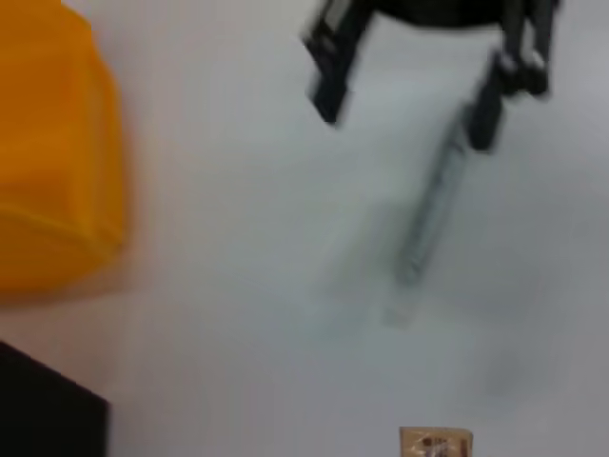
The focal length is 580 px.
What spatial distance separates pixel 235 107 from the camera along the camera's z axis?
1.230 feet

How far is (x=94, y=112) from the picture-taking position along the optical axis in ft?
1.005

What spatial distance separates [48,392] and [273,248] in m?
0.135

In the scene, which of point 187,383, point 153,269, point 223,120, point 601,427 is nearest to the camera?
point 601,427

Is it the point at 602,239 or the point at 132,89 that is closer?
the point at 602,239

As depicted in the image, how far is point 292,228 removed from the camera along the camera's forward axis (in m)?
0.327

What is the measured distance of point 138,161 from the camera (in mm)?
365

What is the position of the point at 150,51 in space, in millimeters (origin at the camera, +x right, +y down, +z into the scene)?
(-103, -125, 409)

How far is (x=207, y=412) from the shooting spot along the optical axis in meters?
0.284

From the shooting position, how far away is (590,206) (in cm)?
30.8

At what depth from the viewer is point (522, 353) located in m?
0.276

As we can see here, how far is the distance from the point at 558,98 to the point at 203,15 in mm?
245

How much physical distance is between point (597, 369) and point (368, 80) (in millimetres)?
210

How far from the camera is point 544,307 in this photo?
0.285 meters

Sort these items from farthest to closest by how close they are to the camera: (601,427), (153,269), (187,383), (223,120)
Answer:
1. (223,120)
2. (153,269)
3. (187,383)
4. (601,427)

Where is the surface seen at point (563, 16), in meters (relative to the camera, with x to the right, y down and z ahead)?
(0.169, -0.137, 0.373)

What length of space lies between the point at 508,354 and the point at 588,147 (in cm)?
13.1

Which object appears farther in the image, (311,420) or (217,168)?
(217,168)

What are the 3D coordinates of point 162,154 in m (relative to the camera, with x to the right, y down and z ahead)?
(-0.085, -0.048, 0.365)

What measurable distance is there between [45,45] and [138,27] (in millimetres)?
109

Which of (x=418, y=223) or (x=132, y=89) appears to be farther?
(x=132, y=89)

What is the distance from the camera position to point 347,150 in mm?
347

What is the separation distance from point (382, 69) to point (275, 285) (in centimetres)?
16.1
